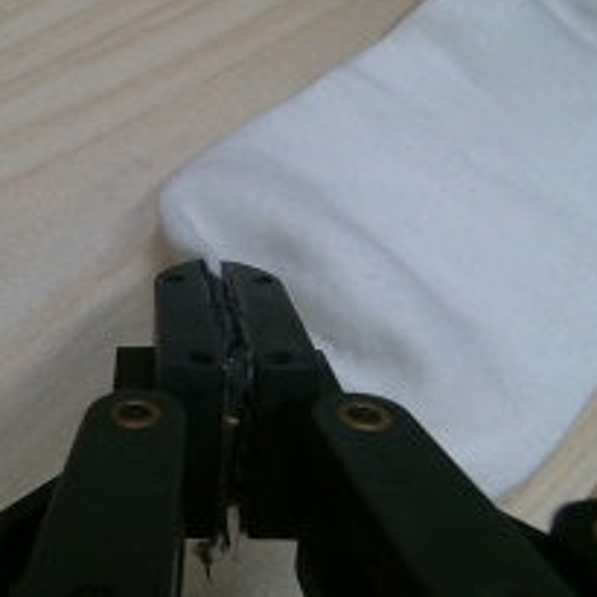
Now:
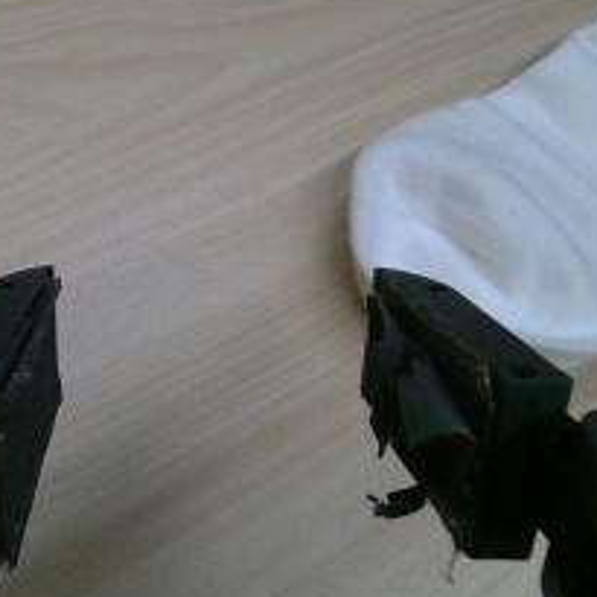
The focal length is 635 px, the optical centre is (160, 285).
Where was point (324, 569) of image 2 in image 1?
out of view
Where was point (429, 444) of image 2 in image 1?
on the gripper
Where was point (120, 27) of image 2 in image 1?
out of view
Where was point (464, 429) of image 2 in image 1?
on the gripper
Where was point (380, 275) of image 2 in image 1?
on the gripper
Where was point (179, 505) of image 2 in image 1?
out of view
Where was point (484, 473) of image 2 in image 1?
on the gripper
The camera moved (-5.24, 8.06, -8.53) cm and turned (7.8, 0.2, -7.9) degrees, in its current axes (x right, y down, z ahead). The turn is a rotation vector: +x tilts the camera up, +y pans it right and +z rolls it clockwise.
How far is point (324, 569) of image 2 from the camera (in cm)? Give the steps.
Same point in image 1: out of view, so can't triangulate
Depth ≈ 12.9 cm
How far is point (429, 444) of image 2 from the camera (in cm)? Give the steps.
Same point in image 1: it moves with the camera, so can't triangulate
Depth ≈ 7.7 cm
